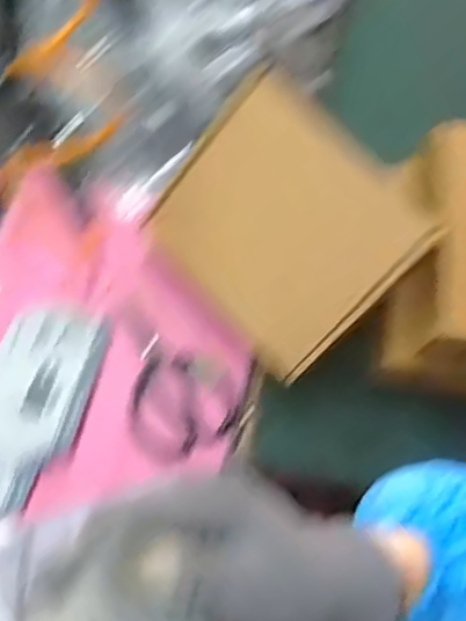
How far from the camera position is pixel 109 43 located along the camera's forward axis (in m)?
0.734

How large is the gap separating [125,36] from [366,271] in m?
0.336

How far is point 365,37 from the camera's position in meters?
1.406

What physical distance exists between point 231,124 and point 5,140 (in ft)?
0.811

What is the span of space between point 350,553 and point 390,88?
1254mm

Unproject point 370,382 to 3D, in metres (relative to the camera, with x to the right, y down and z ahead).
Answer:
(0.125, 0.072, 0.669)

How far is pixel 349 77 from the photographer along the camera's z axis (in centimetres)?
146.1

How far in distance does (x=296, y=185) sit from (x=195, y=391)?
0.206 metres

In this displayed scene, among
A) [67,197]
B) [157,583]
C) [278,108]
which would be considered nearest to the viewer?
[157,583]

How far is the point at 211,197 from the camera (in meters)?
0.669

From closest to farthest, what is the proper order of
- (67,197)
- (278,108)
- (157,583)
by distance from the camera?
(157,583)
(278,108)
(67,197)

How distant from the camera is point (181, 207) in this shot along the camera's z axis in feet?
2.215

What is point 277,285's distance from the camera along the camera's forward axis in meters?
0.666

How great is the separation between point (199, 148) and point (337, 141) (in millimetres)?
122

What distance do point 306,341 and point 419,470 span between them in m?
0.282

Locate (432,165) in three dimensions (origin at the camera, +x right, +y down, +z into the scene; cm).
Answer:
(18.6, -13.2, 73.9)

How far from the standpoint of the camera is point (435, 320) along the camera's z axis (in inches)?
26.08

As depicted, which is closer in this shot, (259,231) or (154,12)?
(259,231)

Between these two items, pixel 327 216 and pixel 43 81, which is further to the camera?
pixel 43 81

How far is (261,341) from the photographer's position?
669 mm

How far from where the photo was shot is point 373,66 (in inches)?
56.19

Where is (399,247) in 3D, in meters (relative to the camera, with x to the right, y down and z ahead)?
(0.139, -0.049, 0.648)

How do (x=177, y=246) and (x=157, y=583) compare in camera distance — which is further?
(x=177, y=246)
